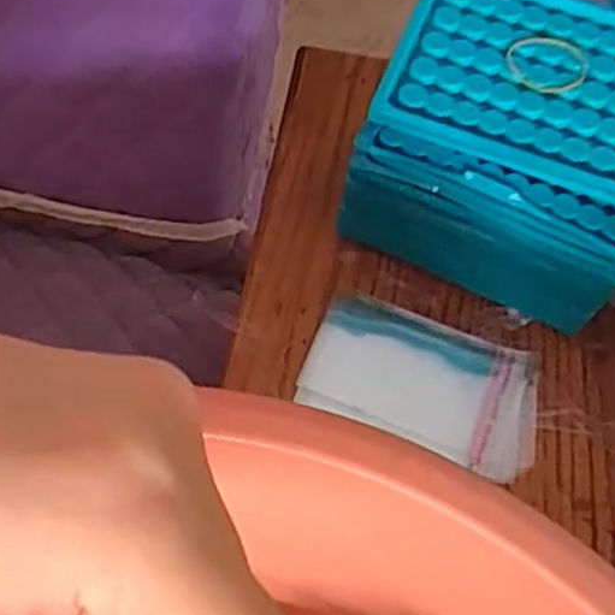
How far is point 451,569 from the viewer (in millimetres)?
240

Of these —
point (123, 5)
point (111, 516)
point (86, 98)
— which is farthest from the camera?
point (86, 98)

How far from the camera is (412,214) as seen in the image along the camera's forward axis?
0.385 m

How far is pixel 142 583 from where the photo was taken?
0.105 meters

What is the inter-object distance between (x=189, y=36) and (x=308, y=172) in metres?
0.093

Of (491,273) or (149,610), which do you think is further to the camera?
(491,273)

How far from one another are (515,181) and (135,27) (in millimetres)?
198

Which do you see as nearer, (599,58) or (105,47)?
(599,58)

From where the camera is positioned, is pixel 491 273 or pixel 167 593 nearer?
pixel 167 593

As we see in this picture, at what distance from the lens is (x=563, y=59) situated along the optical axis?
36.5cm

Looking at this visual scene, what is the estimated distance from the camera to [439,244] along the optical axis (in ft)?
1.300

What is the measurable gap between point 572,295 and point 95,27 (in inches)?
10.41

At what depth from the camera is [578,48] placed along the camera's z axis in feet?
1.210

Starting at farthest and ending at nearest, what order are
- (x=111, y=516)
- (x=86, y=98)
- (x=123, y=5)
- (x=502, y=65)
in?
(x=86, y=98) → (x=123, y=5) → (x=502, y=65) → (x=111, y=516)

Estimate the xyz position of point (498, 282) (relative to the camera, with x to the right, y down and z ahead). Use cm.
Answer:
(9.3, -1.1, 40.3)

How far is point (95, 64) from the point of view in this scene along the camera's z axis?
1.387ft

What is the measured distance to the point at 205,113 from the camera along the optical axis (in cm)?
46.3

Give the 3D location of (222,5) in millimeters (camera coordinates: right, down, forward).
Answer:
(-42, -143, 399)

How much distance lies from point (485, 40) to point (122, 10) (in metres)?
0.171

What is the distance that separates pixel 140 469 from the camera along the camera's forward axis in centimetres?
10.8

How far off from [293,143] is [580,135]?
6.65 inches

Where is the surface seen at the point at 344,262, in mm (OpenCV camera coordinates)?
(19, -22, 419)

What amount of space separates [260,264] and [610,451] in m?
0.193
